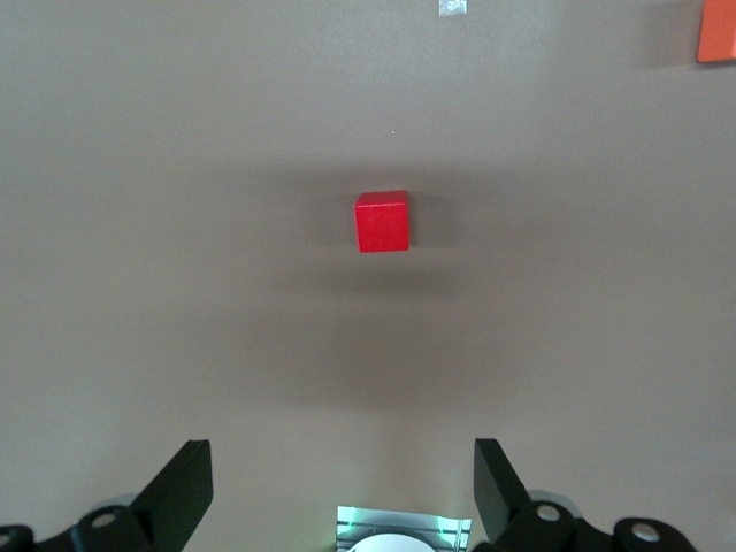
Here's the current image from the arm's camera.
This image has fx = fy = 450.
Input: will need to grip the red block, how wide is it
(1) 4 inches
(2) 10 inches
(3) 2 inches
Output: 3
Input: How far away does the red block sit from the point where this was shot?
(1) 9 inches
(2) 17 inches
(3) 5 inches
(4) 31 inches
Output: 2
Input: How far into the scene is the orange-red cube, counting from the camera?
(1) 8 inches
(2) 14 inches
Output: 2
